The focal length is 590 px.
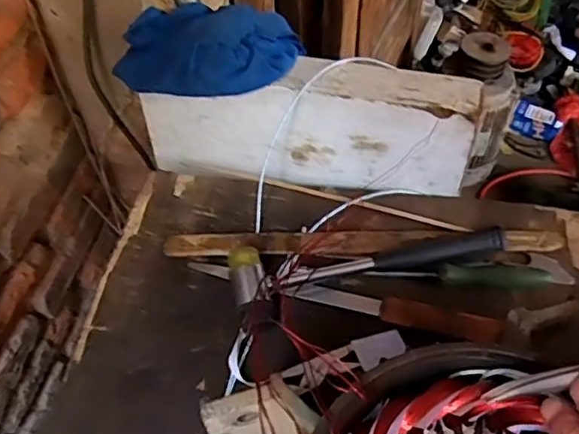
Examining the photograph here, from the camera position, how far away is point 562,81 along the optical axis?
168.5cm

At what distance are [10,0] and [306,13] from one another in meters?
0.42

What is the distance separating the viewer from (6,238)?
0.70 metres

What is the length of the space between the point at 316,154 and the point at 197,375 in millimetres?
265

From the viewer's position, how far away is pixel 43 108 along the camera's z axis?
2.428 feet

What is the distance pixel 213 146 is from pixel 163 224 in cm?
11.4

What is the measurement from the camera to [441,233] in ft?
1.94

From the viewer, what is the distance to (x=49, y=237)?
0.79 meters

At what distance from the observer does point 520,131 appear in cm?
168.2

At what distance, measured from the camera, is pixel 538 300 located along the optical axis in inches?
21.49

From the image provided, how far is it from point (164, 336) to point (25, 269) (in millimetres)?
297

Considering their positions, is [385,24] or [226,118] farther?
[385,24]

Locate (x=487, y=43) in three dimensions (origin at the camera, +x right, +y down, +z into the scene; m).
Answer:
(0.444, -0.389, 1.315)

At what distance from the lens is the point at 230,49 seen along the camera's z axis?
0.57 metres

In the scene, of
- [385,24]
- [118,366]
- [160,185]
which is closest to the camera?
[118,366]

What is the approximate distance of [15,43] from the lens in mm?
682

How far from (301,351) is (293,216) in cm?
15.5

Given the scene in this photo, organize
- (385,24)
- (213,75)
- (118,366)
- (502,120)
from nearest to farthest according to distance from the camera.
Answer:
(118,366) → (213,75) → (385,24) → (502,120)

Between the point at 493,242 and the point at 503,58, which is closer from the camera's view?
the point at 493,242

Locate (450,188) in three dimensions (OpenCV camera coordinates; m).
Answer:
(0.172, -0.031, 0.628)

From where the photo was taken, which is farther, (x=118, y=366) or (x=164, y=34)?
(x=164, y=34)

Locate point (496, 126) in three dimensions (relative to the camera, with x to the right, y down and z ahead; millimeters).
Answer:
(496, -217, 1405)

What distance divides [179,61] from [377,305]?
0.30 metres
